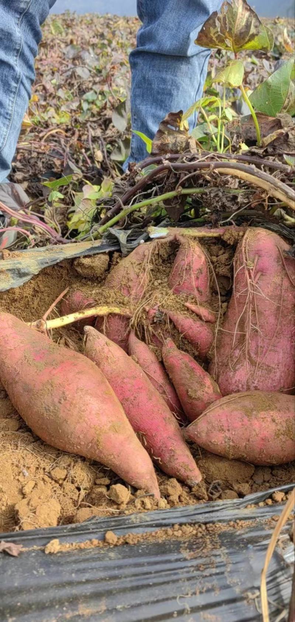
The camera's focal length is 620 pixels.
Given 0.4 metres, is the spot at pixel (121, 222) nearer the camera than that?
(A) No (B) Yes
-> A
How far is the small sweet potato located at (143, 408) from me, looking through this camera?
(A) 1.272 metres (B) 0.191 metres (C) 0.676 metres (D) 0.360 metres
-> C
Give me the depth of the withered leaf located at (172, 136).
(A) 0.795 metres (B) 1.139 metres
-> A
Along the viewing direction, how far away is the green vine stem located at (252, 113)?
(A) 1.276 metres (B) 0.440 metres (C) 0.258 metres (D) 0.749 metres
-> D
